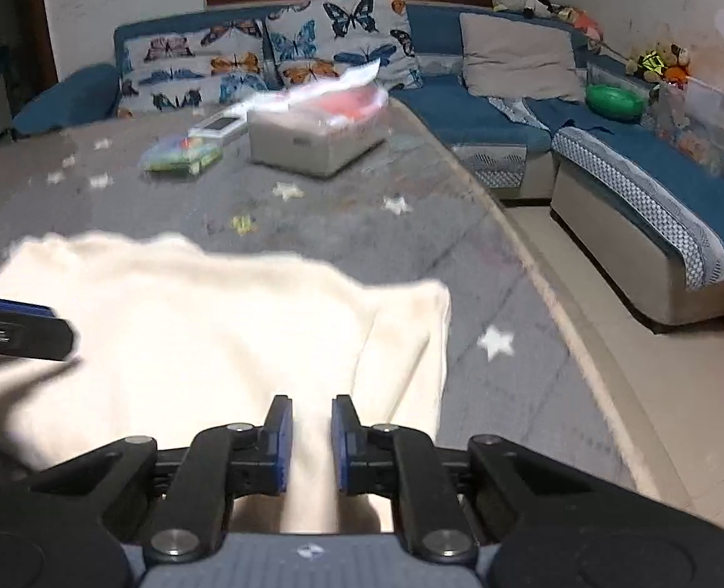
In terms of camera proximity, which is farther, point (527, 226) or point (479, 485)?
point (527, 226)

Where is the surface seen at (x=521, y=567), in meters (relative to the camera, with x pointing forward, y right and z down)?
(0.048, 0.021, 0.033)

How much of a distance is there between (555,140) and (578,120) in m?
0.22

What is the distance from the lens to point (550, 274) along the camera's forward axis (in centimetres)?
29.9

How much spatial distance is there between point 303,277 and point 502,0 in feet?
7.76

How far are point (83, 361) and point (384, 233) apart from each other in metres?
0.21

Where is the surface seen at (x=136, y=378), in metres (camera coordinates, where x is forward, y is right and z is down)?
(0.184, -0.098, 0.038)

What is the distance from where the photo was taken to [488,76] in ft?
6.15

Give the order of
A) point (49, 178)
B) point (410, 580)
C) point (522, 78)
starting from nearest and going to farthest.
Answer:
point (410, 580) → point (49, 178) → point (522, 78)

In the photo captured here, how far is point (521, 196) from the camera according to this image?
65.84 inches

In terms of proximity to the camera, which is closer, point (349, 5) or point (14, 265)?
point (14, 265)

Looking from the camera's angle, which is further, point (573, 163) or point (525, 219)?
point (525, 219)

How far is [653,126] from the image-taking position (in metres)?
1.59

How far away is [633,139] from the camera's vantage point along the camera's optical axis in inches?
58.15

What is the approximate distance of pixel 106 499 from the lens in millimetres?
59

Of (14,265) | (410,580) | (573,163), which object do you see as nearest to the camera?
(410,580)

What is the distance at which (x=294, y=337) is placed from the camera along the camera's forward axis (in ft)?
0.70

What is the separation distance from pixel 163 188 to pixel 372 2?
177.6 cm

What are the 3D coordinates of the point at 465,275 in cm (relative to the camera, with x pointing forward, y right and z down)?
(29.3, 6.6, -1.2)

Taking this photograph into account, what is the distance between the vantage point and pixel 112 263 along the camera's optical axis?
9.88 inches

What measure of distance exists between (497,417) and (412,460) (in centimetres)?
13.8

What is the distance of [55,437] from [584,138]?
1.70 m

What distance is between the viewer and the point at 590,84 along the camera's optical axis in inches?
76.21
